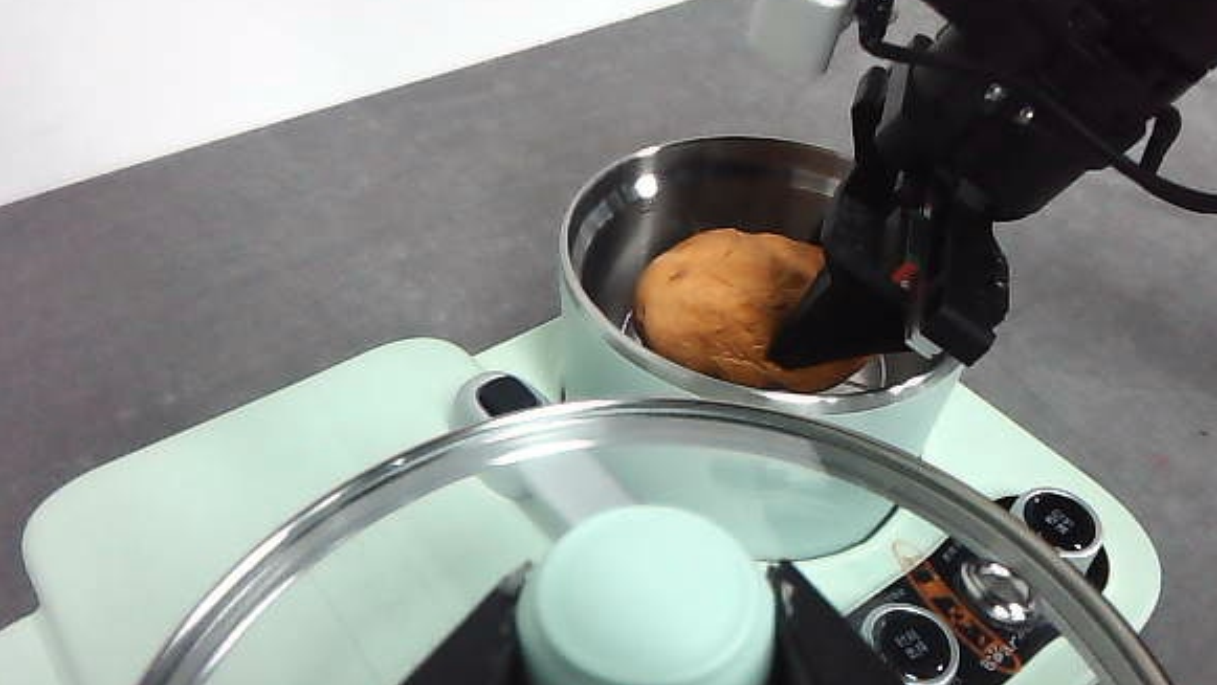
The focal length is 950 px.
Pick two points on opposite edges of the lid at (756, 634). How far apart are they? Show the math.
True size ~ 15.1 cm
Edges: (174, 634), (1134, 634)
Size in pixels = 1134 - 174 = 960 px
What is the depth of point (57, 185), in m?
0.584
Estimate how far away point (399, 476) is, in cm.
18.2
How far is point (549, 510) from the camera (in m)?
0.326
